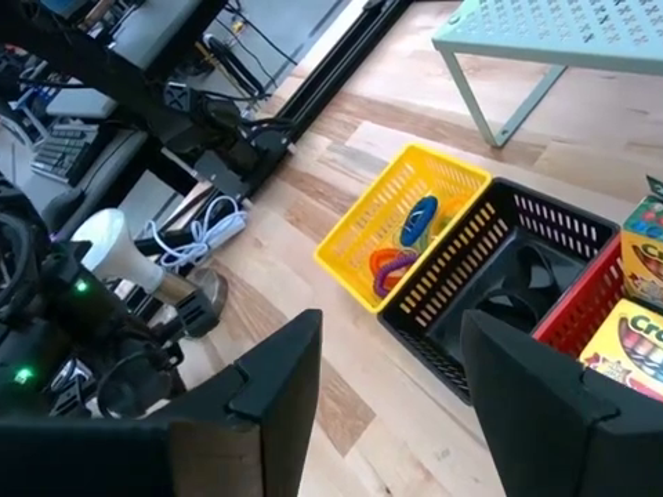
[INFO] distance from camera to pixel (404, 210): 47.2cm
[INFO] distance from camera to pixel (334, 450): 39.1cm
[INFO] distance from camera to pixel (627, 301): 25.9cm
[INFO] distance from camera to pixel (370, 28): 71.4cm
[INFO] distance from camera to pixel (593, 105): 41.5cm
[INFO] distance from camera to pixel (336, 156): 61.8cm
